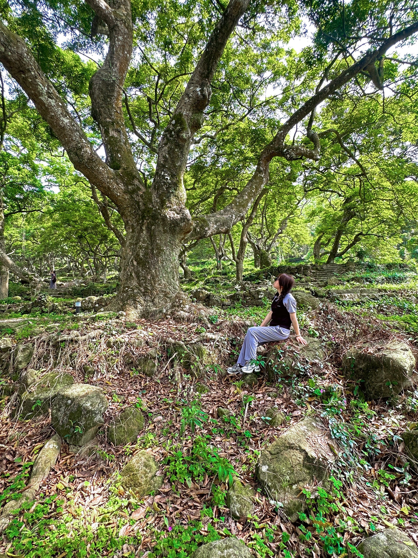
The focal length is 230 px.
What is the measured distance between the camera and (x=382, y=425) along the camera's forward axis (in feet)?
8.32

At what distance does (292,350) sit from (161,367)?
194cm

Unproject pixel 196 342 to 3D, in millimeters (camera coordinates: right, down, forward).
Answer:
(-191, 991, 3609)

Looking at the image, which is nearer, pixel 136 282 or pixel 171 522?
pixel 171 522

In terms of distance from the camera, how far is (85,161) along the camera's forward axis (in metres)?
4.45

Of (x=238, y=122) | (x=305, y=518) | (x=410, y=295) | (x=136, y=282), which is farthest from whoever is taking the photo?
(x=238, y=122)

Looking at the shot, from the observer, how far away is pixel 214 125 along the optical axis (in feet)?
30.5

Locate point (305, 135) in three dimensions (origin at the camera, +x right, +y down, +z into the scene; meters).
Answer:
(3.47, -5.20, 8.29)

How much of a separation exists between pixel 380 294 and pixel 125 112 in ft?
36.2

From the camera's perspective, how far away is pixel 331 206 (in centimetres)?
1439

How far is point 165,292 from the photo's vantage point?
190 inches

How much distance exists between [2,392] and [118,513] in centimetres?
226

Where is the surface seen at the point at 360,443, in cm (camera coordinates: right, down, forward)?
(159, 172, 240)

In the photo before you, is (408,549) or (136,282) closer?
(408,549)

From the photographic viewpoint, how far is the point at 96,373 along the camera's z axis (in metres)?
3.19

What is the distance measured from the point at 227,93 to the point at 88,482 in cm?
1041

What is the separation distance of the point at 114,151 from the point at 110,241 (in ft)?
49.3

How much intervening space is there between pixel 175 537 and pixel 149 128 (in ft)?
38.2

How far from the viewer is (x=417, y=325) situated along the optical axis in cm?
390

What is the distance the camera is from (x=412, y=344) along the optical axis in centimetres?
351

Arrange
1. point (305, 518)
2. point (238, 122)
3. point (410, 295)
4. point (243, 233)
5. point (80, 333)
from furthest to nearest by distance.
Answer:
1. point (243, 233)
2. point (238, 122)
3. point (410, 295)
4. point (80, 333)
5. point (305, 518)

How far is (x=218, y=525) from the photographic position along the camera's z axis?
192 centimetres

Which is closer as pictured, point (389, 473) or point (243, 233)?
point (389, 473)
